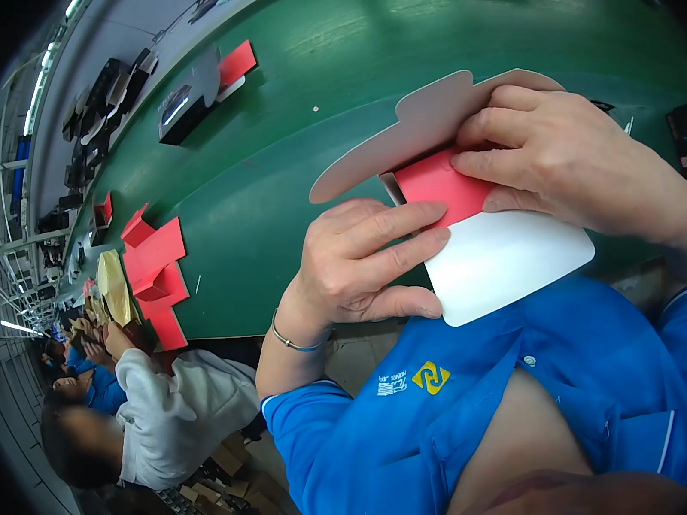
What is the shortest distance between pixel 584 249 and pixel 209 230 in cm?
52.4

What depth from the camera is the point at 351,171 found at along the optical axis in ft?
0.57

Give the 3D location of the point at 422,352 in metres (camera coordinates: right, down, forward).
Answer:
(0.069, 0.083, 0.212)

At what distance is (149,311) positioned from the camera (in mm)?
577

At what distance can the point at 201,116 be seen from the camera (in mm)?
427

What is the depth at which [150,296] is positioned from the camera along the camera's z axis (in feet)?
1.87

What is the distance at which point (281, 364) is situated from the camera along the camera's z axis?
25.1 cm

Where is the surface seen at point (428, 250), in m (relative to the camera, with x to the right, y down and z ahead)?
(0.052, -0.005, 0.157)

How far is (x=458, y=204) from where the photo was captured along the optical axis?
0.530ft

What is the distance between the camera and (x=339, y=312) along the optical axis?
0.562 ft

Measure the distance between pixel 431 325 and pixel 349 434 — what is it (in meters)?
0.12

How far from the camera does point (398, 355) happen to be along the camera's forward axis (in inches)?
8.89

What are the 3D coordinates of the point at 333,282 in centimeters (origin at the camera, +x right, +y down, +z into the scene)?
(-0.6, 1.5, 15.4)

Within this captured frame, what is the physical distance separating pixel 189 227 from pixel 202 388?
41.8cm

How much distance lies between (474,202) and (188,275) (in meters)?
0.54

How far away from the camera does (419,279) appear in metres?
0.16

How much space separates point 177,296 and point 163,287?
58 millimetres
